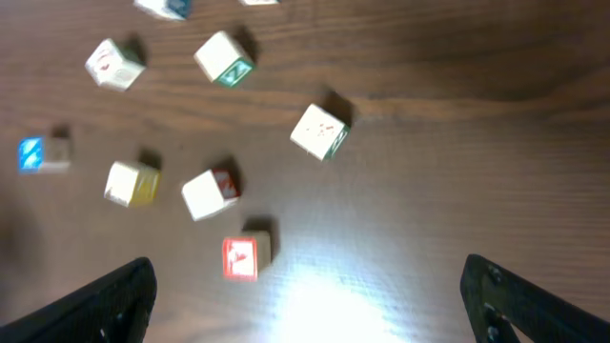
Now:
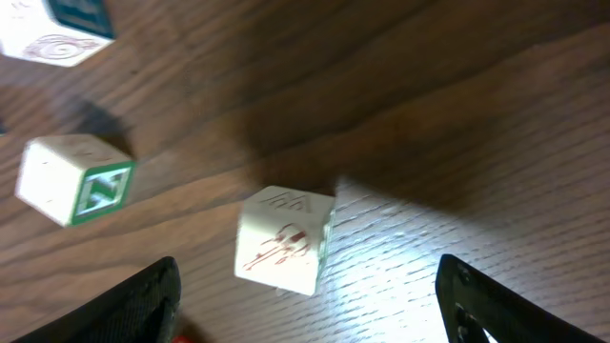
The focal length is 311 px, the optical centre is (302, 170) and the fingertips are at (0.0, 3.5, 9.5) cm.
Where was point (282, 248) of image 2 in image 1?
[320, 129]
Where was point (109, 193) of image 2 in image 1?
[235, 76]
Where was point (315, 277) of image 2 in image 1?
[329, 148]
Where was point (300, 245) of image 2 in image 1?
[329, 131]
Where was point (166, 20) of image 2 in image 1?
[310, 7]
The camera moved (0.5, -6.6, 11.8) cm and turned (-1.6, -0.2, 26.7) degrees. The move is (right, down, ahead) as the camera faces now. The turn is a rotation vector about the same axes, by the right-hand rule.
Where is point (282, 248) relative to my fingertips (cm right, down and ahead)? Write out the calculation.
In image 1: (320, 129)
Lens distortion: small
Without the rotation = (320, 129) rotated by (1.6, 0.2, -26.7) degrees = (299, 116)
Disparity in y = 116 - 248 = -132 px
Pixels from centre = 116 - 170 = -54 px
Depth = (focal length * move down - pixels from centre * move ahead) / disparity = (311 * (-6.6) - (-54) * 11.8) / (-132) = (-2052.6 - (-637.2)) / (-132) = -1415.4 / (-132) = 10.7 cm
Right of the camera = (x - centre x) * depth / focal length = (282 - 302) * 10.7 / 311 = -0.7 cm
Down from the camera = (y - centre y) * depth / focal length = (248 - 170) * 10.7 / 311 = 2.7 cm
Offset = (right, down, depth) - fingertips = (-0.7, 2.7, 10.7) - (0.0, 3.5, 9.5) = (-0.7, -0.8, 1.2) cm
Is that point where the fingertips would close? maybe
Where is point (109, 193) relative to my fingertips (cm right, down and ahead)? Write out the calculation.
In image 1: (235, 76)
Lens distortion: small
Without the rotation = (235, 76) rotated by (1.6, 0.2, -26.7) degrees = (198, 107)
Disparity in x = 198 - 109 = 89 px
Pixels from centre = 198 - 302 = -104 px
Depth = (focal length * move right - pixels from centre * move ahead) / disparity = (311 * 0.5 - (-104) * 11.8) / 89 = (155.5 - (-1227.2)) / 89 = 1382.7 / 89 = 15.5 cm
Right of the camera = (x - centre x) * depth / focal length = (109 - 302) * 15.5 / 311 = -9.6 cm
Down from the camera = (y - centre y) * depth / focal length = (193 - 170) * 15.5 / 311 = 1.1 cm
Offset = (right, down, depth) - fingertips = (-9.6, 1.1, 15.5) - (0.0, 3.5, 9.5) = (-9.6, -2.4, 6.0) cm
Is that point where the fingertips would close? no
